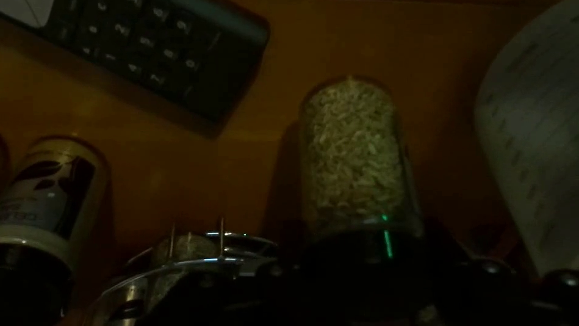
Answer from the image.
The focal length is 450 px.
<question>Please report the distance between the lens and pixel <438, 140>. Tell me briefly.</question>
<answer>26.3 cm.</answer>
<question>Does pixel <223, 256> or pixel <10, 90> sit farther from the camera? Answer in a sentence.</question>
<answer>It would be pixel <223, 256>.</answer>
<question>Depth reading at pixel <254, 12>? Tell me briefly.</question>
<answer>Around 20.7 cm.</answer>
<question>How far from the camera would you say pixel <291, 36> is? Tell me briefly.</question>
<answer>Around 21.6 cm.</answer>
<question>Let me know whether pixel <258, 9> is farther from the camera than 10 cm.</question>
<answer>Yes.</answer>
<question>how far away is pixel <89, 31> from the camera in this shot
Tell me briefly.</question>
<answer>About 18.0 cm.</answer>
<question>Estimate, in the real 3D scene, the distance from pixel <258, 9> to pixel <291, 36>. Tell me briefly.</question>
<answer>2.0 cm</answer>
